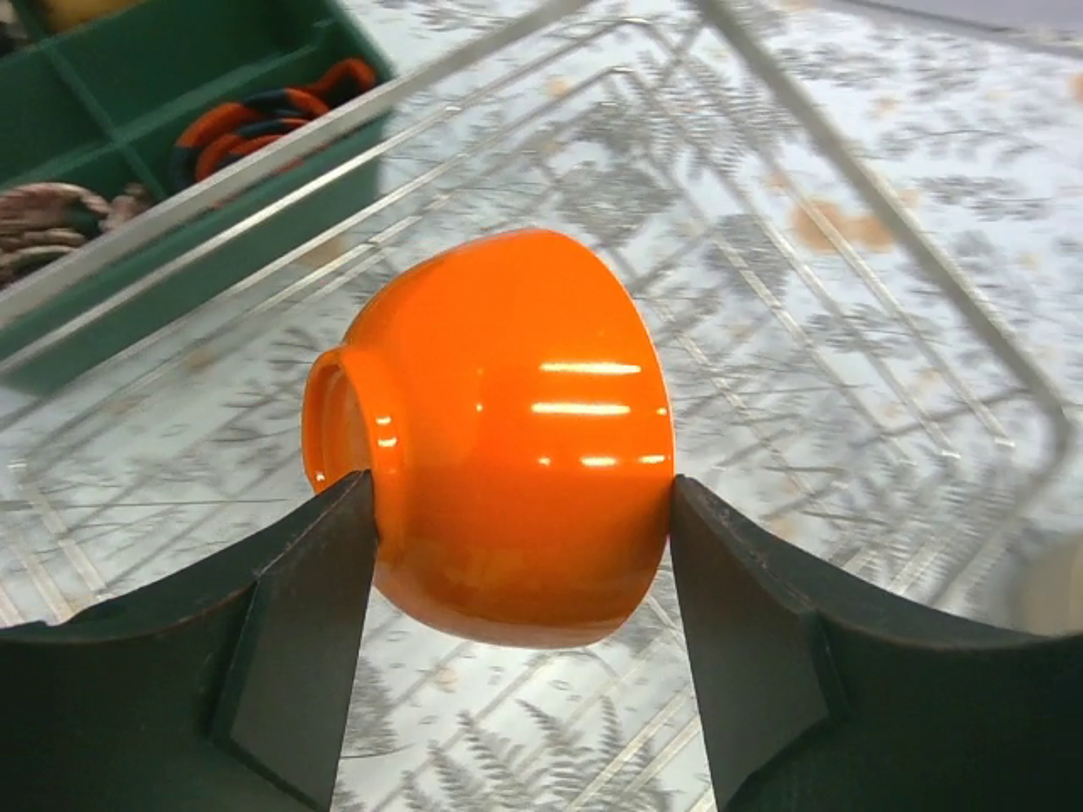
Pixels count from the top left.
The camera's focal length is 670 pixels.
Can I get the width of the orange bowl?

It's about 2.8 in across.

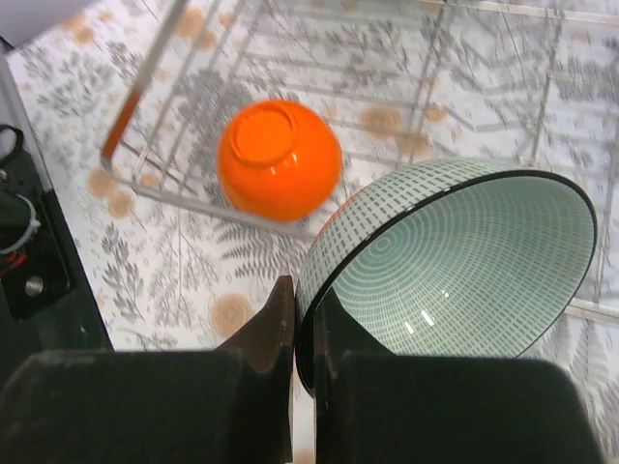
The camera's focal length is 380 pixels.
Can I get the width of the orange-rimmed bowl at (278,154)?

It's about 4.1 in across.

